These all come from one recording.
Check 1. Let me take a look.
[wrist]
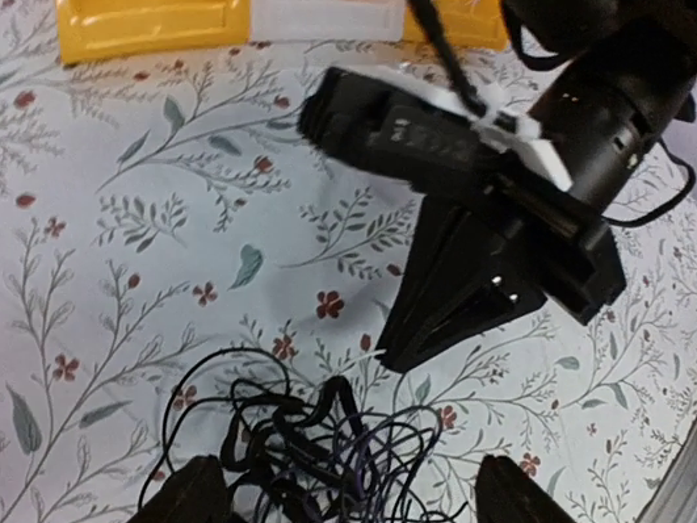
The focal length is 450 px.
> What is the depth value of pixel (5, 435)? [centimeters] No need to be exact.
16 cm
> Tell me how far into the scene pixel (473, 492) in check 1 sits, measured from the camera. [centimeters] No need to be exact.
24 cm
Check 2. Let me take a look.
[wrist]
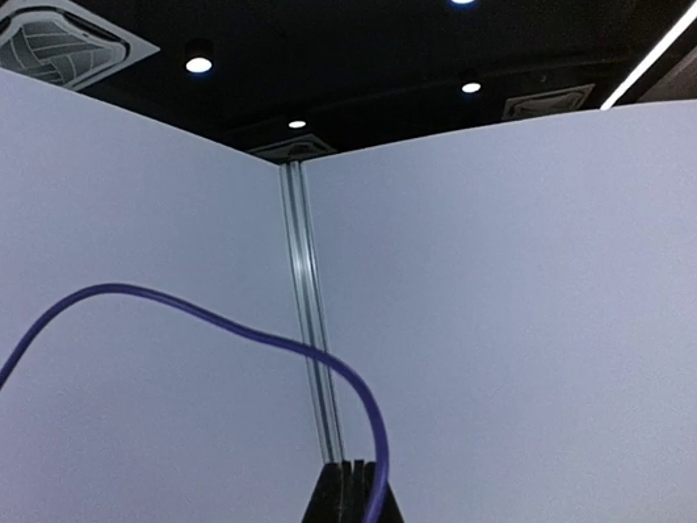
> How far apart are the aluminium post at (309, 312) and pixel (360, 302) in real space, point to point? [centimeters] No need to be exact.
8 cm
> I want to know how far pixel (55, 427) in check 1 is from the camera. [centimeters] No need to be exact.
17 cm
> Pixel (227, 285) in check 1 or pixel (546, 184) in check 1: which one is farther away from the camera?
pixel (227, 285) in check 1
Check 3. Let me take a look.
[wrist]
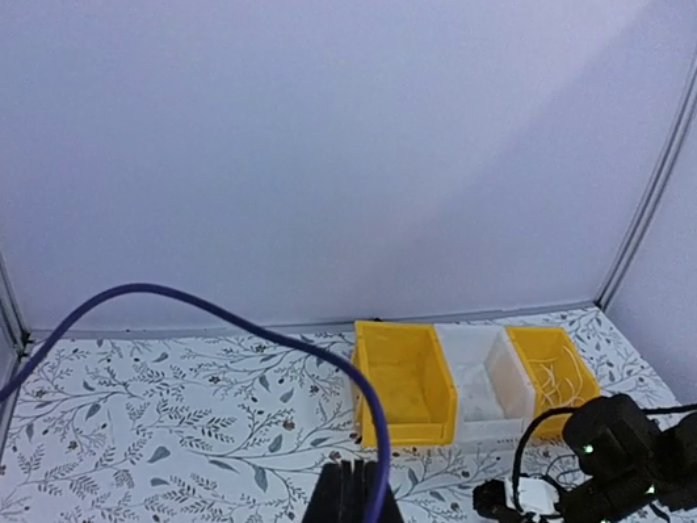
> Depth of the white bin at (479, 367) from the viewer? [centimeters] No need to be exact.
70 cm
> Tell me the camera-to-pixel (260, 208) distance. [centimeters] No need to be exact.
61 cm
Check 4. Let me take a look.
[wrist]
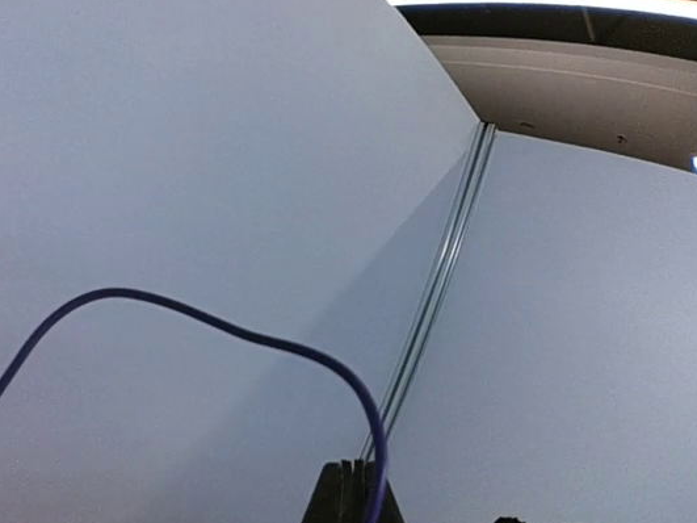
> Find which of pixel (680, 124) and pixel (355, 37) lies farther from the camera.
pixel (680, 124)
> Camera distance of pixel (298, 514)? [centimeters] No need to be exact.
73 cm
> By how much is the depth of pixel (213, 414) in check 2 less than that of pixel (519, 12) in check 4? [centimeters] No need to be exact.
180 cm
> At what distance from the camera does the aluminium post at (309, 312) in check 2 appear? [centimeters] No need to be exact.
71 cm
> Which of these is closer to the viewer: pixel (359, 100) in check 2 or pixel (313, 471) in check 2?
pixel (313, 471) in check 2
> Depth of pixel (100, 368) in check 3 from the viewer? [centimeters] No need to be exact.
57 cm
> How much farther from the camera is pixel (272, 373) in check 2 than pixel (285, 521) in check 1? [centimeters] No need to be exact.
40 cm
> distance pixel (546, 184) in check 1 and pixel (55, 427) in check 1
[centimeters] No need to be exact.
24 cm
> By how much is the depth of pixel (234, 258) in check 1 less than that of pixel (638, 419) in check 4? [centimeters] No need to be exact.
35 cm
